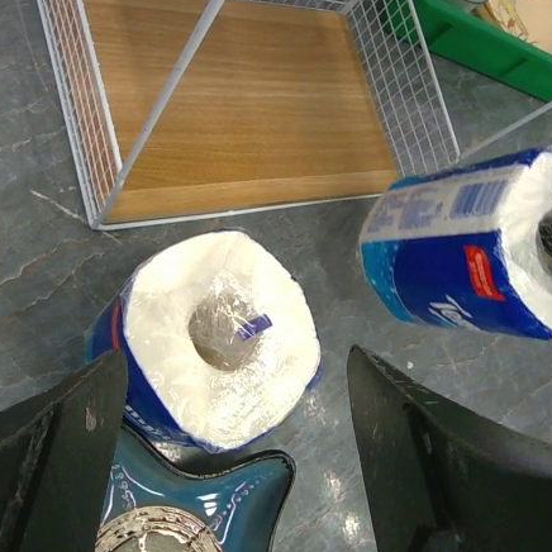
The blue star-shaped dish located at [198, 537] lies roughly 22.2 centimeters from the fingertips.
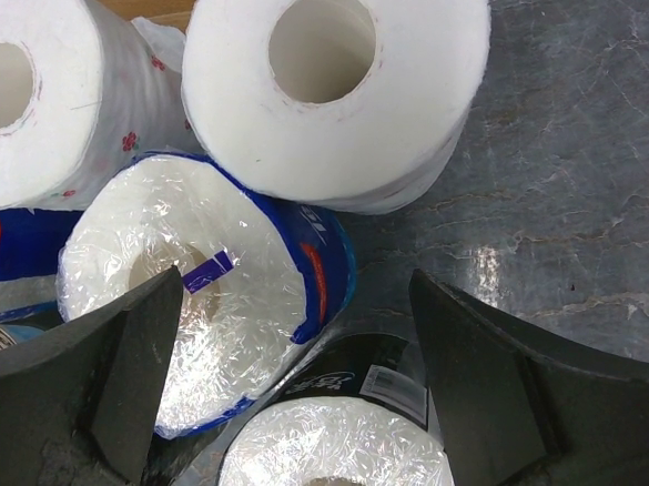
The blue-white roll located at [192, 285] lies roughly 3.8 centimeters from the fingertips.
